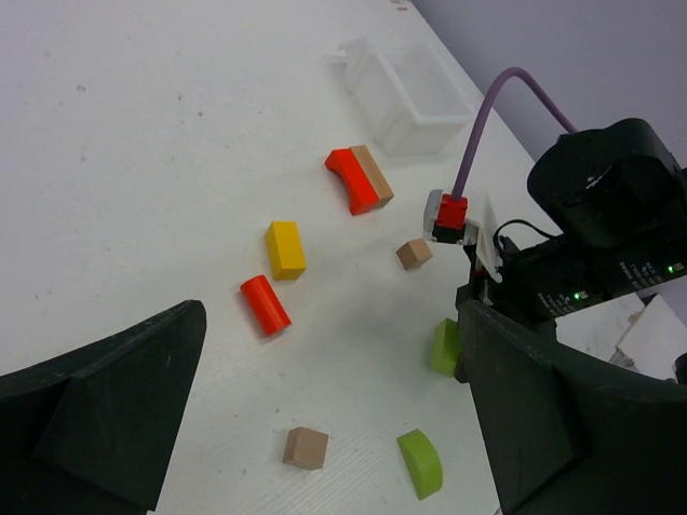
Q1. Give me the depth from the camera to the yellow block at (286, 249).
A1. The camera is 40.1 centimeters from the yellow block at (286, 249).

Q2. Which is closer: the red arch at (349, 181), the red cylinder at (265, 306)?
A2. Should be the red cylinder.

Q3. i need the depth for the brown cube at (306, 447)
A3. Approximately 31.8 centimeters.

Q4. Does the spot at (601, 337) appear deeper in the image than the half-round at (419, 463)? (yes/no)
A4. yes

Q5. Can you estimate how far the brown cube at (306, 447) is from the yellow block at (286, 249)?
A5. Around 17.5 centimeters, point to point.

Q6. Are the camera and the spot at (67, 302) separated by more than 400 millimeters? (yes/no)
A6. no

